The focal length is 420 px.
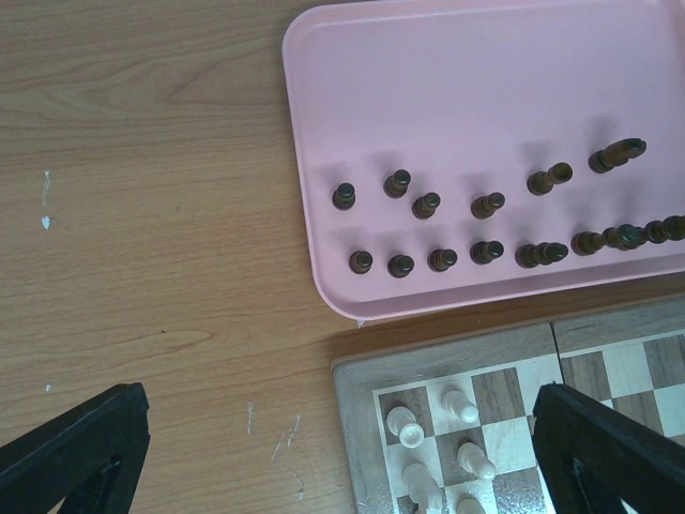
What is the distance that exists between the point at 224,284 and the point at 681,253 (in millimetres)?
327

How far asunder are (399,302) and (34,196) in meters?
0.25

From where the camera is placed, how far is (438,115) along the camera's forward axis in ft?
0.98

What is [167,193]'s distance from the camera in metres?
0.28

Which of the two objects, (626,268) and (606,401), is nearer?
(606,401)

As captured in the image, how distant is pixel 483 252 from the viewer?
0.28 m

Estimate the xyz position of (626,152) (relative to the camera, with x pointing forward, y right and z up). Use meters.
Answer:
(0.272, 0.190, 0.070)

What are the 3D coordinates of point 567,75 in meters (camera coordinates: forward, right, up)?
(0.310, 0.172, 0.137)

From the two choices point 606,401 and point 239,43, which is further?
point 239,43

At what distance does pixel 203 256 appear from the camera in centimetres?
27.8

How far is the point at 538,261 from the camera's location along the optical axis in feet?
0.90

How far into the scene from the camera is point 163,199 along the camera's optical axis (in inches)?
11.02

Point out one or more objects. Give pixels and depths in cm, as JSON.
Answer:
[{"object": "pink tray", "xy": [471, 86], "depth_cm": 30.4}]

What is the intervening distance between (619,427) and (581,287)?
260 mm

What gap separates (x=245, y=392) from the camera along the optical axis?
0.885ft

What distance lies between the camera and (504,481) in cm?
25.3

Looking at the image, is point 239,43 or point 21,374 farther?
point 239,43

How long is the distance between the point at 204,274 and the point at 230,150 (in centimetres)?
8.7
